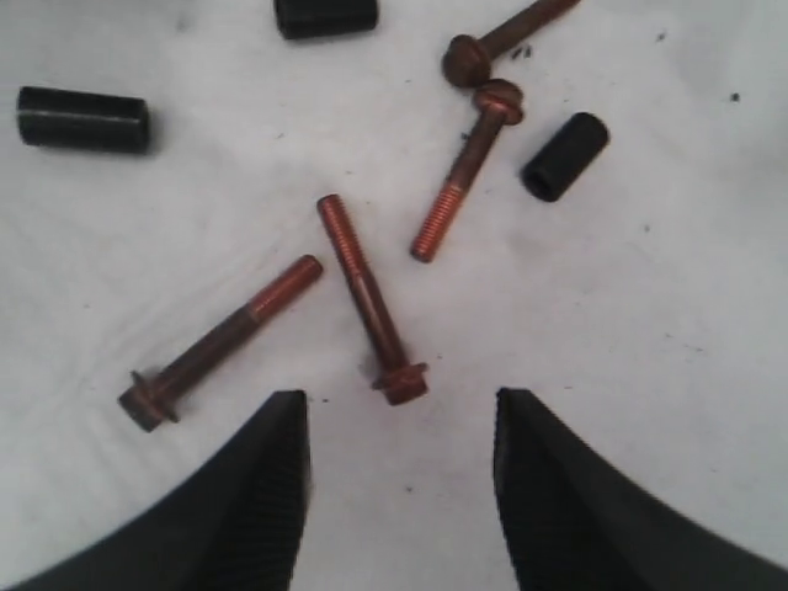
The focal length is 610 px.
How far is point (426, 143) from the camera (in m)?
0.227
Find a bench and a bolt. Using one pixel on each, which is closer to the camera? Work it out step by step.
Bench: at (640, 308), depth ≈ 24.7 cm
Bolt: at (367, 296), depth ≈ 20.7 cm
Depths: 20.7 < 24.7
Closer to the camera: bolt
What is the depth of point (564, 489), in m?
0.081
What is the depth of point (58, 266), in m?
0.189
